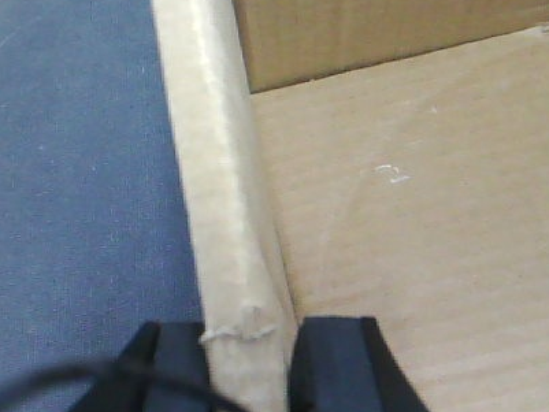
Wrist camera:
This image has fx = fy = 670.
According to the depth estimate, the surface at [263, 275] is 10.3 cm from the camera.
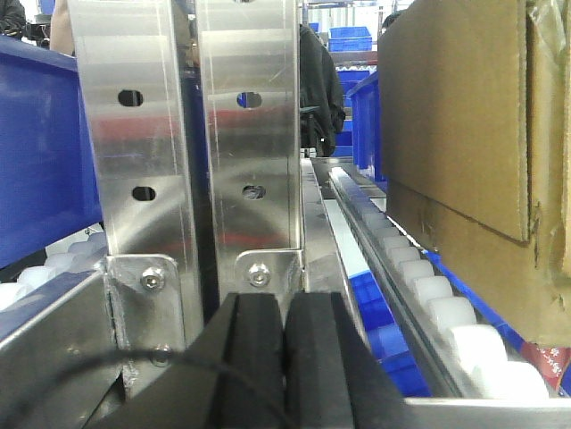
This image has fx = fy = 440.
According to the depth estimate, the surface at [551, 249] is 21.2 cm from the camera.
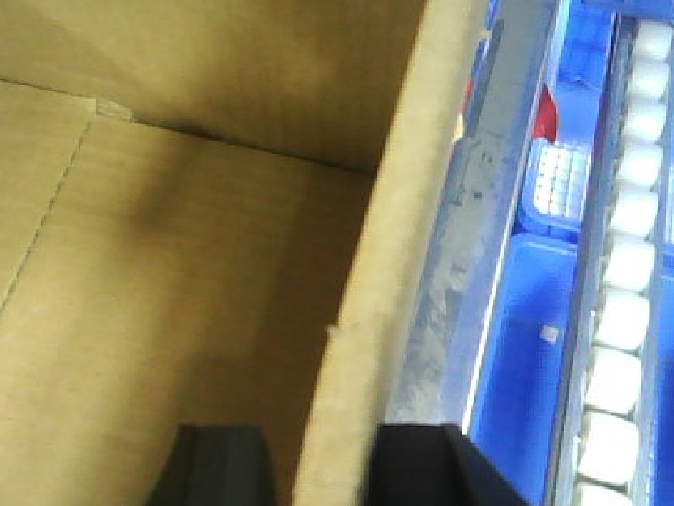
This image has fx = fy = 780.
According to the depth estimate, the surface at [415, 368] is 35.1 cm from the camera.
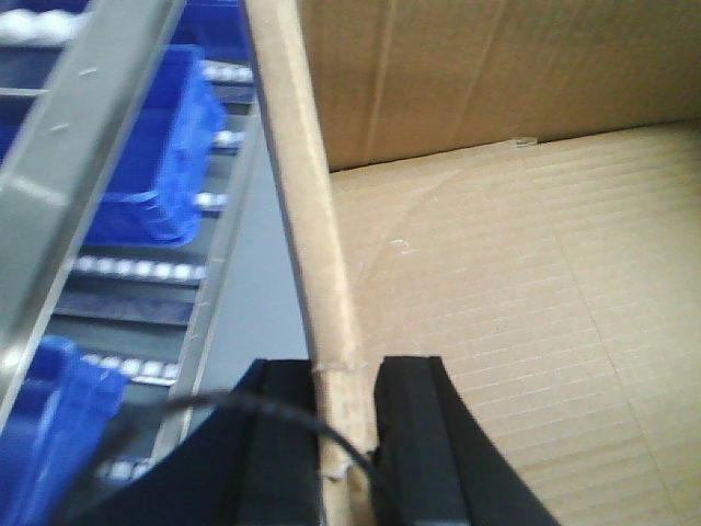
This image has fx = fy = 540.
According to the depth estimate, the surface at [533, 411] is 28.5 cm from the camera.
